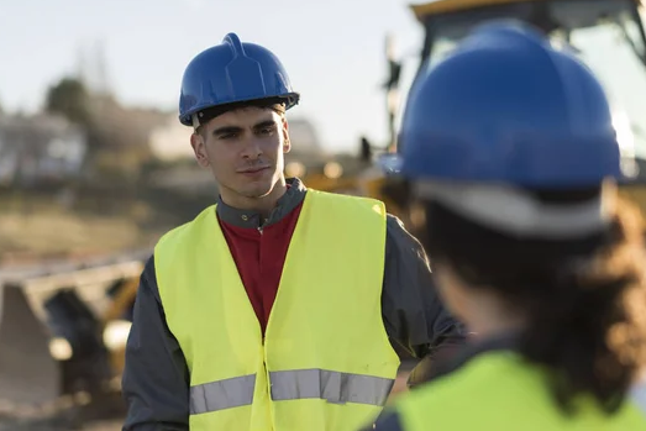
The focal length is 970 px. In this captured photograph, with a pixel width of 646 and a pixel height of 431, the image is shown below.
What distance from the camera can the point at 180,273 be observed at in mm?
2440

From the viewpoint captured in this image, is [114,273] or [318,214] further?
[114,273]

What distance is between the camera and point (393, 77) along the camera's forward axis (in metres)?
6.62

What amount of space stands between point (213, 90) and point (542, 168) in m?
1.66

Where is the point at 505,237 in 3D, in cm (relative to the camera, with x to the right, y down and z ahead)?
(21, 3, 110)

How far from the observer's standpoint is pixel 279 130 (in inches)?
108

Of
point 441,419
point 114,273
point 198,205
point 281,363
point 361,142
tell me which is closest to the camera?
point 441,419

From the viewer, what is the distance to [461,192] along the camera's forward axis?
3.80 ft

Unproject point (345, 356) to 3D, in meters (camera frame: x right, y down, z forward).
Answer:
(0.05, 0.34, 2.34)

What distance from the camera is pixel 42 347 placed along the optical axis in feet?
22.8

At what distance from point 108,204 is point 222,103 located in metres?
40.5

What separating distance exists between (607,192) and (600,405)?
26cm

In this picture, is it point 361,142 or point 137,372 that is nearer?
point 137,372

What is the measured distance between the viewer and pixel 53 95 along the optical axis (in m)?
50.6

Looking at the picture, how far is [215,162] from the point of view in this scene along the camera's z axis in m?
2.68

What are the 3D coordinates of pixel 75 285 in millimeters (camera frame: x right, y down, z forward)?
(-1839, 524, 7277)

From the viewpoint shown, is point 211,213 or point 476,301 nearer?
point 476,301

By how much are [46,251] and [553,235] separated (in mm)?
31450

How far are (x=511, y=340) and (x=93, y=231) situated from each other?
36.3 meters

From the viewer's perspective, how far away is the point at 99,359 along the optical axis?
6992 mm

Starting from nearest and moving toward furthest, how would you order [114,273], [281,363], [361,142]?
[281,363], [361,142], [114,273]

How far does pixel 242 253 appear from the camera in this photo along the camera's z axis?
8.17ft

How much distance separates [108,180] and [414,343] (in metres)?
43.9
